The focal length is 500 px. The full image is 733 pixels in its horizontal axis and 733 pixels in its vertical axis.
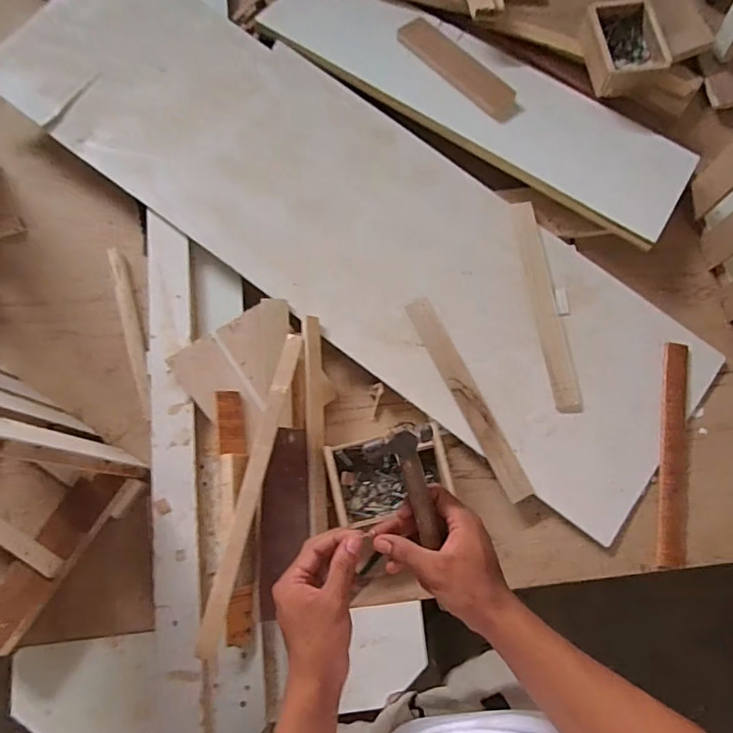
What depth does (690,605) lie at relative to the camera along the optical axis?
1363mm

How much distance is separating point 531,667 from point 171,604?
415mm

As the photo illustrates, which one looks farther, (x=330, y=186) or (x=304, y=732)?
(x=330, y=186)

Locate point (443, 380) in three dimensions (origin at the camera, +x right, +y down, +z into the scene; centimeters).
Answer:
(10.3, 2.2, 65.8)

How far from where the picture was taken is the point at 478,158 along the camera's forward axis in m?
0.733

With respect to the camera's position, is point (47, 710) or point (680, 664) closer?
point (47, 710)

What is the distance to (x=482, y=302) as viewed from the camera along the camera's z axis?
0.687m

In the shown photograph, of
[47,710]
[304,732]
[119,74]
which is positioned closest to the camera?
[304,732]

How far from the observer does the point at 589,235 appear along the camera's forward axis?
2.333 feet

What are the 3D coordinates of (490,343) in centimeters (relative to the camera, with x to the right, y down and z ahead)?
(16.8, -2.7, 67.4)

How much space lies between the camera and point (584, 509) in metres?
0.621

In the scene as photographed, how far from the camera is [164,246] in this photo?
70.4 cm

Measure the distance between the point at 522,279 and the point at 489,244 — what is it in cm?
6.6

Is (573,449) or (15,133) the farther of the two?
(15,133)

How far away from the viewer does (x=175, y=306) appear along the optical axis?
68.0 cm

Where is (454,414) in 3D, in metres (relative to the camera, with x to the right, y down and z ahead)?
(0.116, 0.065, 0.647)

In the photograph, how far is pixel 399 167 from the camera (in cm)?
72.0

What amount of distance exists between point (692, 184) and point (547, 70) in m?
0.278

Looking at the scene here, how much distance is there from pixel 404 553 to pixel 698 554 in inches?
17.21

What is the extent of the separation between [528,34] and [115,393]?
2.687 ft

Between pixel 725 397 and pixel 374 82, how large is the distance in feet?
2.187

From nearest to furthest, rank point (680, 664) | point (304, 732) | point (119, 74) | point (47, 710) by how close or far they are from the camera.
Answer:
point (304, 732), point (47, 710), point (119, 74), point (680, 664)

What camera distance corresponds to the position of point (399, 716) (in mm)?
475
